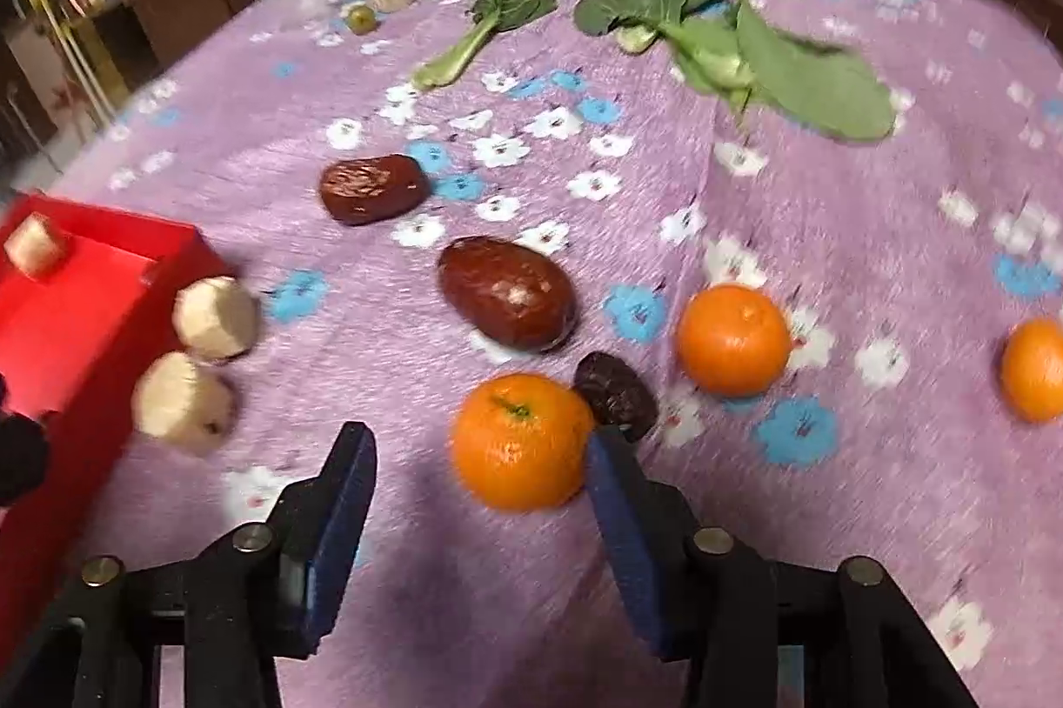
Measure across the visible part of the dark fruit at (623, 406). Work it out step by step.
Physical size ≈ 2.7 cm
Edges: (586, 355), (644, 436)
Size in pixels = √((644 − 586)² + (436 − 355)²) = 100 px
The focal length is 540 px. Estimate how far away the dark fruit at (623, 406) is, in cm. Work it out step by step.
Distance = focal length × physical size / size in pixels = 540 × 2.7 / 100 = 14.6 cm
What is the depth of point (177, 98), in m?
0.368
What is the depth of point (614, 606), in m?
0.114
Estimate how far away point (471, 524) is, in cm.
13.5
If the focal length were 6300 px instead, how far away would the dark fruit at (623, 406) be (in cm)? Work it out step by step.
Distance = focal length × physical size / size in pixels = 6300 × 2.7 / 100 = 170.1 cm
